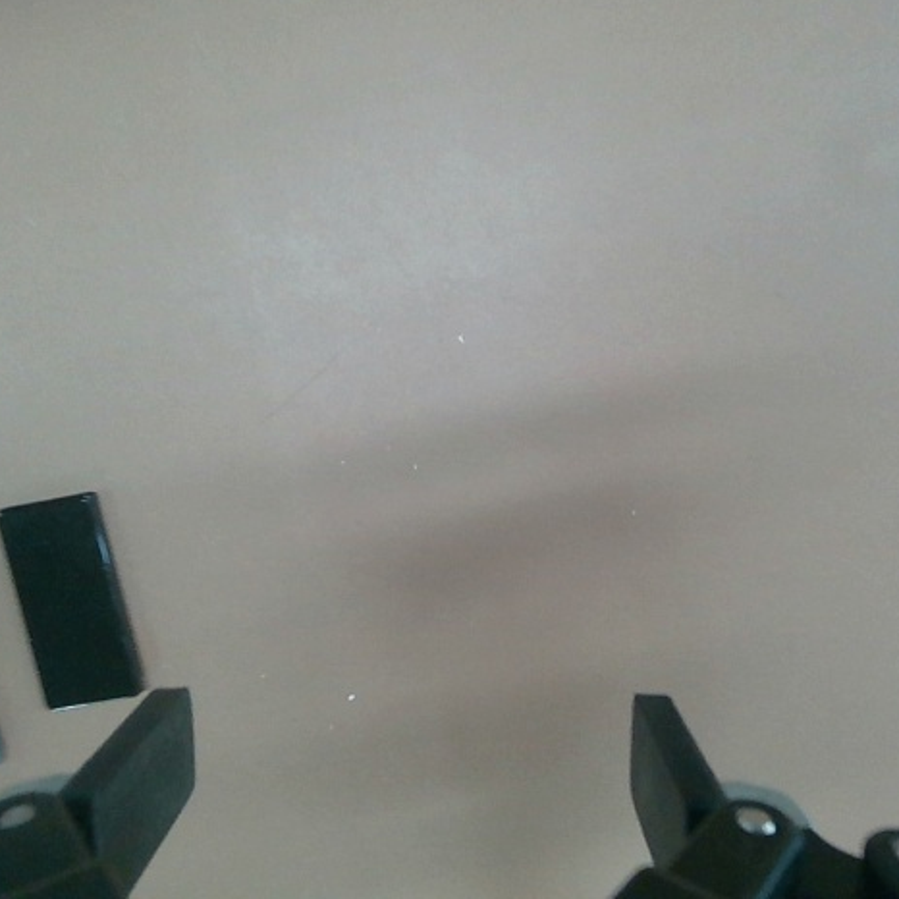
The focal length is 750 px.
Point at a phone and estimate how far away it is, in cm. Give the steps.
Position in the image: (68, 597)
Endpoints: (44, 499), (98, 700)
Size in pixels = √((98 - 44)² + (700 - 499)²) = 208 px
Actual size ≈ 15.9 cm
Depth = focal length · actual size / size in pixels = 750 · 15.9 / 208 = 57.3 cm
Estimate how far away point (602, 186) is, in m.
0.521
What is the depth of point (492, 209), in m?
0.521
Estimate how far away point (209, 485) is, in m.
0.544
